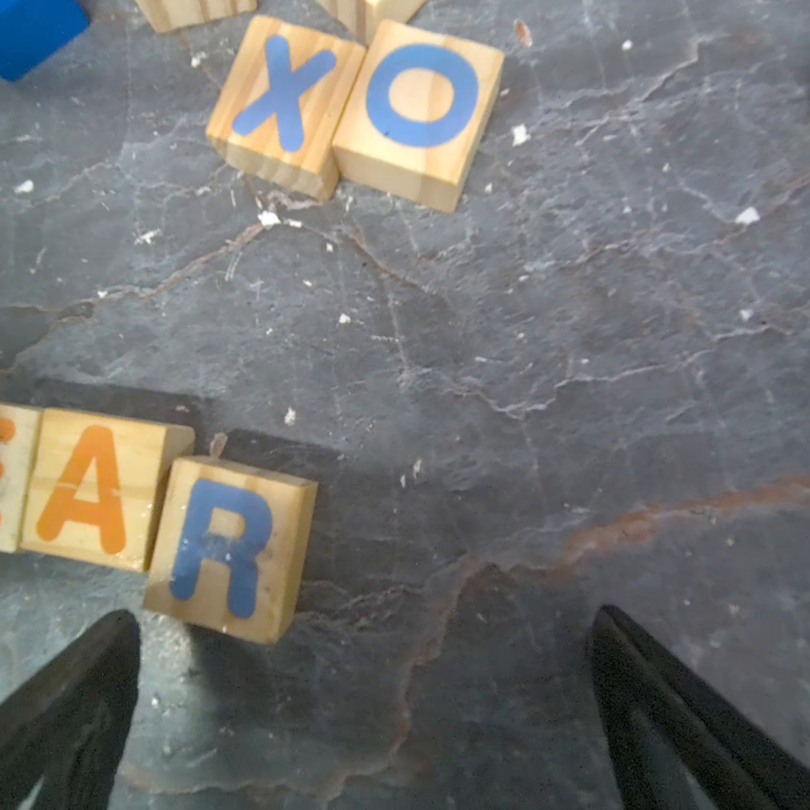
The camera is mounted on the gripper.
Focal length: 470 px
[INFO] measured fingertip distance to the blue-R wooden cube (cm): 16.6
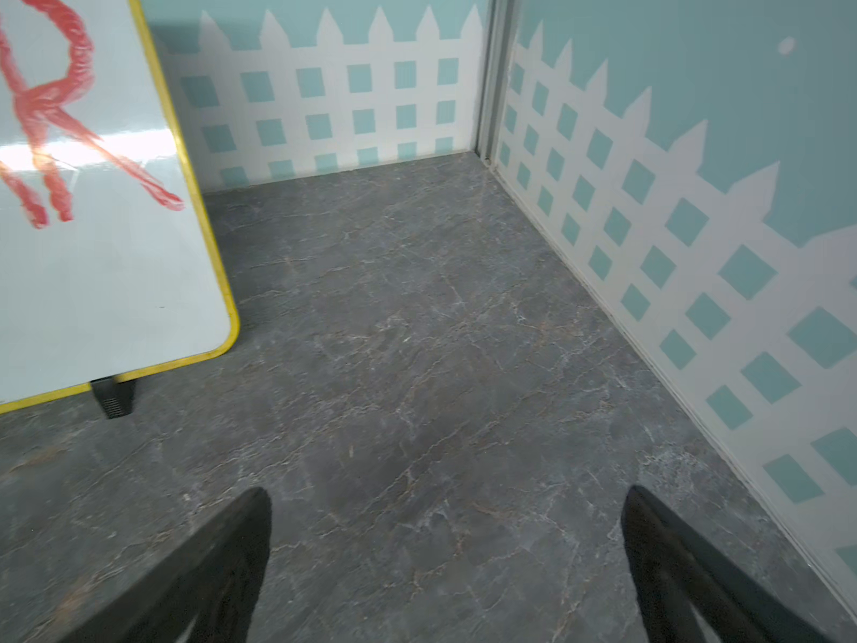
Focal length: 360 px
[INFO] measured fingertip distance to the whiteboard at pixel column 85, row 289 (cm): 30.1
